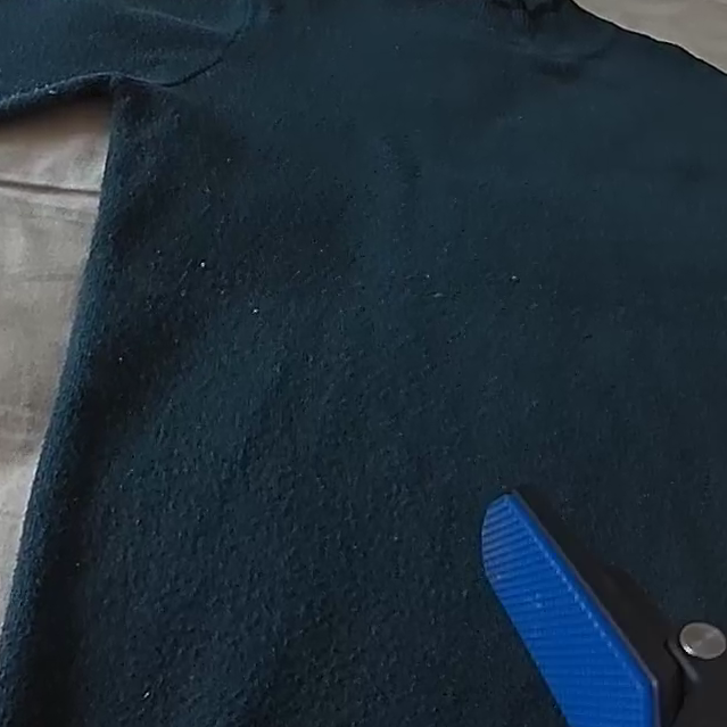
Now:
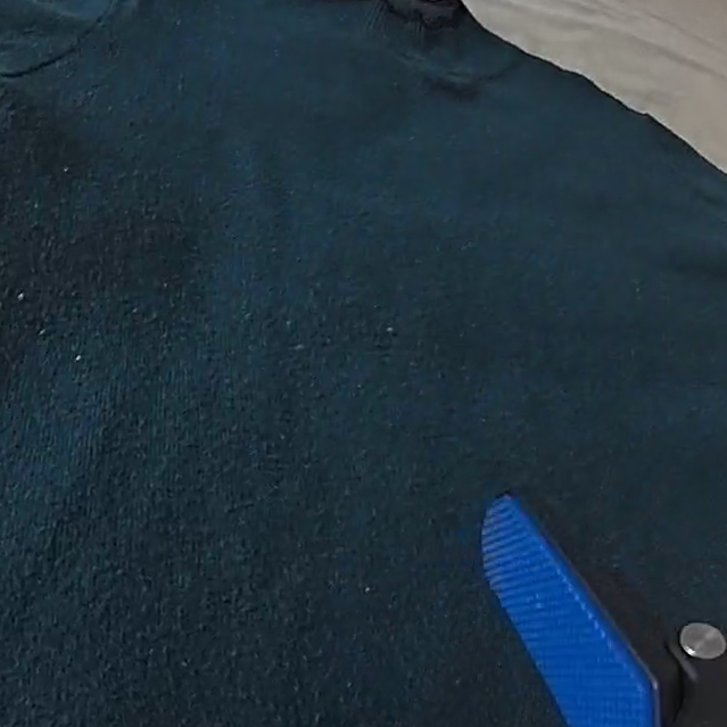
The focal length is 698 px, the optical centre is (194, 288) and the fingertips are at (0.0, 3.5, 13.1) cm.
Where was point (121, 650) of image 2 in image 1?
[302, 538]
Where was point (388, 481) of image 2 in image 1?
[513, 404]
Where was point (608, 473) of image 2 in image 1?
[706, 404]
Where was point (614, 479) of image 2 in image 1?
[713, 407]
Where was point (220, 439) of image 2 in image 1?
[375, 371]
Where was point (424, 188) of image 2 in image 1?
[535, 162]
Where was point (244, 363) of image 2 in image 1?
[391, 311]
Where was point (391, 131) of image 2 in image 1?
[503, 113]
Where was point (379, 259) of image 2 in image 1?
[497, 226]
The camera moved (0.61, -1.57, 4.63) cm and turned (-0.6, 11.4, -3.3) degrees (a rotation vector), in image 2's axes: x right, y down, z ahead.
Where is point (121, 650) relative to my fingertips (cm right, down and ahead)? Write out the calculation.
Same point in image 1: (302, 538)
Lens distortion: too large to triangulate
Estimated depth ≈ 15.7 cm
Right of the camera ≈ -1.8 cm
Down from the camera ≈ 9.0 cm
Offset = (right, down, depth) - fingertips = (-1.8, 9.0, 15.7) - (0.0, 3.5, 13.1) = (-1.8, 5.5, 2.6) cm
Between the fingers? no
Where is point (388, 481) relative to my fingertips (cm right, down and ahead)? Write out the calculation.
Same point in image 1: (513, 404)
Lens distortion: significant, but it mostly cancels in the depth
With the camera's turn undone = (513, 404) rotated by (0.6, -11.4, 3.3) degrees = (351, 402)
Shift in y = 402 - 481 = -79 px
Pixels from centre = 402 - 288 = 114 px
Depth = (focal length * move down - pixels from centre * move ahead) / shift = (698 * (-1.57) - 114 * 4.63) / (-79) = (-1095.86 - 527.82) / (-79) = -1623.68 / (-79) = 20.6 cm
Right of the camera ≈ 6.1 cm
Down from the camera ≈ 6.0 cm
Offset = (right, down, depth) - fingertips = (6.1, 6.0, 20.6) - (0.0, 3.5, 13.1) = (6.1, 2.5, 7.5) cm
Between the fingers? no
